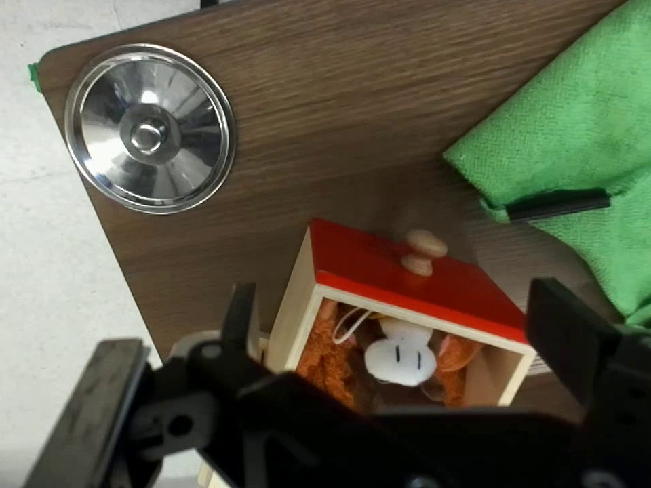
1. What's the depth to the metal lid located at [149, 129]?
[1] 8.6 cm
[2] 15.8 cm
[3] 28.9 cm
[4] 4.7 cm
[3]
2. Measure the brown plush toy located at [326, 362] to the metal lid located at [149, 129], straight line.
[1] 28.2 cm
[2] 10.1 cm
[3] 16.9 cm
[3]
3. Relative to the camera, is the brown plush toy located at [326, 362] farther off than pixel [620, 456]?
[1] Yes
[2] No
[1]
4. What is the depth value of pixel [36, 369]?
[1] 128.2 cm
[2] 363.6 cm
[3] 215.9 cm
[1]
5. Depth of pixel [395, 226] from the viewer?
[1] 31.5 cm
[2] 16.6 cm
[1]
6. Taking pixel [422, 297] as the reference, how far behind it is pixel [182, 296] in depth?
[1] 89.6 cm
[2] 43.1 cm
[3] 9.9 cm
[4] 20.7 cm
[3]
